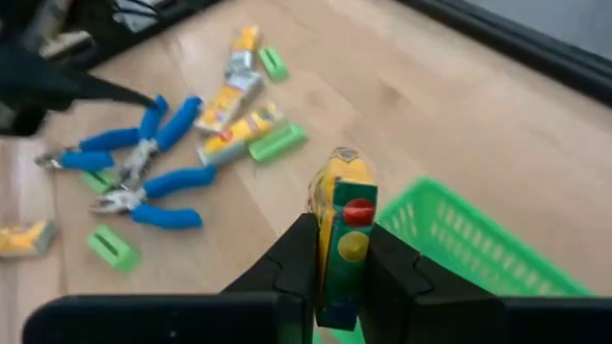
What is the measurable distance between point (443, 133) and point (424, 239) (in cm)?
11.6

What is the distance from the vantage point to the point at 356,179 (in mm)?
83

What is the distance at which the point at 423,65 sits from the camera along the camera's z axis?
0.371m

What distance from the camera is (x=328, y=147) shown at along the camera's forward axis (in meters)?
0.333

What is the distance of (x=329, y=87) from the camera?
1.253ft

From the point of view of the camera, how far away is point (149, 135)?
377 millimetres

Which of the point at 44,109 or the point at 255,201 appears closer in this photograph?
the point at 44,109

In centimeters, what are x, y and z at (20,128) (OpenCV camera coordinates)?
(-17.6, -2.7, 20.2)

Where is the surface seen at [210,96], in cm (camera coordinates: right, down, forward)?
(-12.0, -9.5, 42.0)

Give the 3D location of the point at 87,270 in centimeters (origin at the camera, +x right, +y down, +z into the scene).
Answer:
(-20.3, 9.2, 30.8)

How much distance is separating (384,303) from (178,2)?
62.2 cm

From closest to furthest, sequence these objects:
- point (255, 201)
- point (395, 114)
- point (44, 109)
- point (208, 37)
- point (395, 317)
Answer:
point (395, 317) < point (44, 109) < point (255, 201) < point (395, 114) < point (208, 37)

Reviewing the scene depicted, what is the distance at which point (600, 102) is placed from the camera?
0.980ft

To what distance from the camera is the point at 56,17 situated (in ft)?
0.630

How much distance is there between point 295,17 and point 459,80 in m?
0.255

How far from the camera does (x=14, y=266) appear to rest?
328 mm

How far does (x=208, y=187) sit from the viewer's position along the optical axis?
1.099 feet

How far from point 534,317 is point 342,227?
0.048 metres

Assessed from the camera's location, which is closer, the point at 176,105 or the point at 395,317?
the point at 395,317

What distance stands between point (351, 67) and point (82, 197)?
33.7 centimetres

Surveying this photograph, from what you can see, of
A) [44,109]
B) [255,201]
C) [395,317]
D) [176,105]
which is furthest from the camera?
[176,105]

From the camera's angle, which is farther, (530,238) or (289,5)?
(289,5)

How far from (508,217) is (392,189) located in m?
0.089
